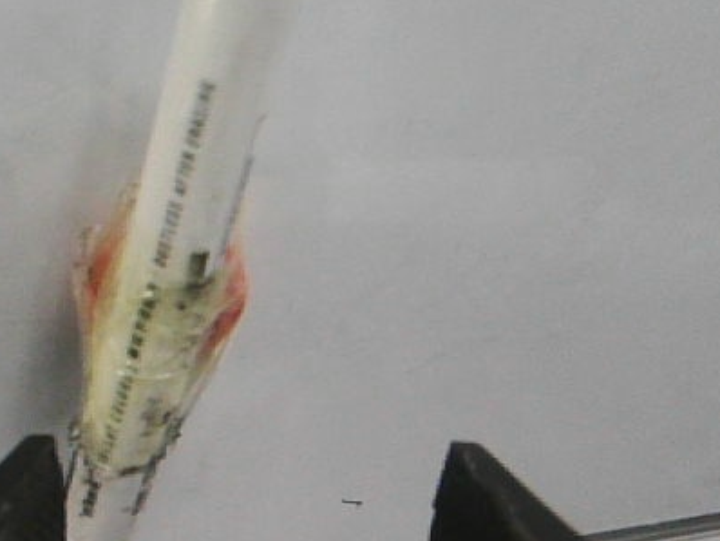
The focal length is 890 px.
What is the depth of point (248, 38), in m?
0.12
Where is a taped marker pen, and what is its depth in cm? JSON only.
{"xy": [160, 306], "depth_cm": 13.5}
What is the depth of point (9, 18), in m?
0.13
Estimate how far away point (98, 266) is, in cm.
14.6
